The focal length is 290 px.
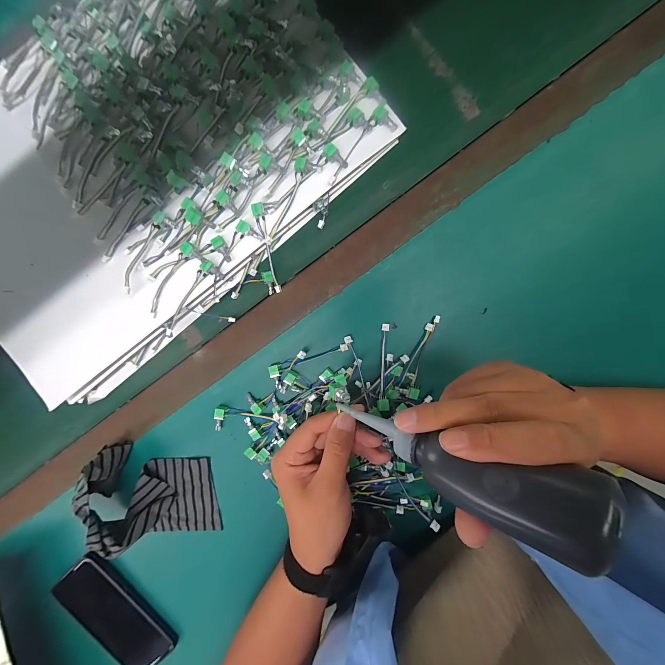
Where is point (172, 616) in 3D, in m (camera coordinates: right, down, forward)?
(-0.211, 0.376, 0.378)

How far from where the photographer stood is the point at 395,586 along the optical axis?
0.26 metres

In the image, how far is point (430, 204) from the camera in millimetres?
312

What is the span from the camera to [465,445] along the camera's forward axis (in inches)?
5.94

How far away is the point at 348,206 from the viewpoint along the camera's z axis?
0.34 m

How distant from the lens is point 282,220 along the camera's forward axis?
312mm

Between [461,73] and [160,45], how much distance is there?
1.071 feet

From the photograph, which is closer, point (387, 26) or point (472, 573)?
point (472, 573)

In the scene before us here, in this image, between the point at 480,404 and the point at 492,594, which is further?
the point at 492,594

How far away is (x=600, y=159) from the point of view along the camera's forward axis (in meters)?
0.30

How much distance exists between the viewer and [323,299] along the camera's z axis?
0.33 m

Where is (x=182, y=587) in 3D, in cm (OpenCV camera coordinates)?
(-20.4, 34.5, 38.8)

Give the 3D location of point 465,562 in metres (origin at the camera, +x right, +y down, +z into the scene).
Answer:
(0.121, 0.209, 0.260)

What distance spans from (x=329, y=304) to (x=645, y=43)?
0.41 meters

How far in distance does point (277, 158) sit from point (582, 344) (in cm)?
42.5

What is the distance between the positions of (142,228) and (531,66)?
0.46 meters

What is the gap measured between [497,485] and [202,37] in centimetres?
47.3

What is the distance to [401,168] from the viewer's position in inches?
12.97

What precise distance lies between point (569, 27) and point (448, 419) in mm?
437

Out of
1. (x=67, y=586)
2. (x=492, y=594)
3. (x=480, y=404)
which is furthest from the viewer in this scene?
(x=67, y=586)

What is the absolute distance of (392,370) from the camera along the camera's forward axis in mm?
316

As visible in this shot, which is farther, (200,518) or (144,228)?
(200,518)

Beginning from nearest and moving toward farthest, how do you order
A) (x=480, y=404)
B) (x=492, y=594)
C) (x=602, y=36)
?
(x=480, y=404) → (x=492, y=594) → (x=602, y=36)
